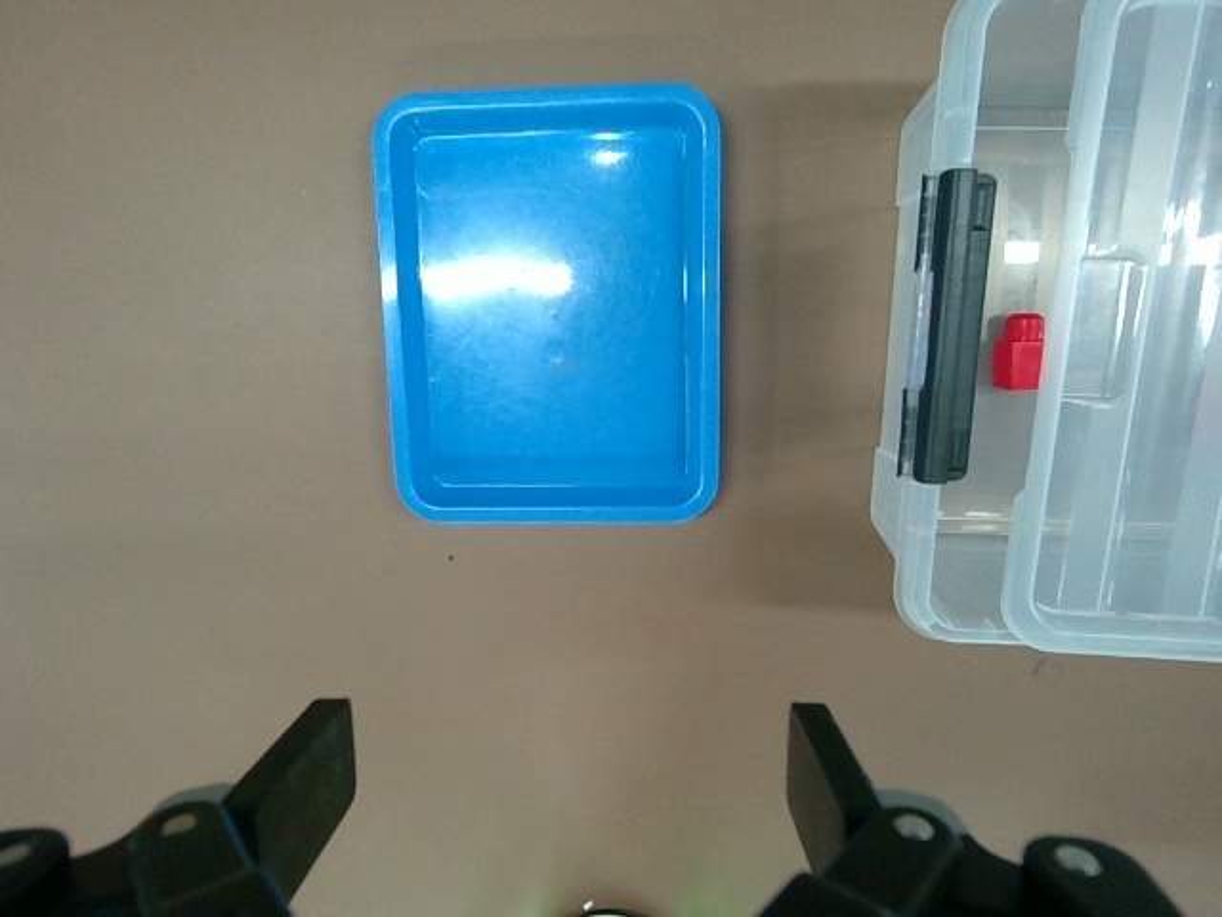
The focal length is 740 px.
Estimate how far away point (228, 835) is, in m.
0.103
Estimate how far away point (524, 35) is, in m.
0.561
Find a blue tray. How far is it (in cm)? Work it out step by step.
Location: (548, 218)
Edge pixels: (546, 90), (546, 520)
Size in the image = 520 - 90 = 430 px
Actual size ≈ 32.7 cm
Depth = focal length × actual size / size in the image = 740 × 32.7 / 430 = 56.3 cm
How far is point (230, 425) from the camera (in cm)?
63.2
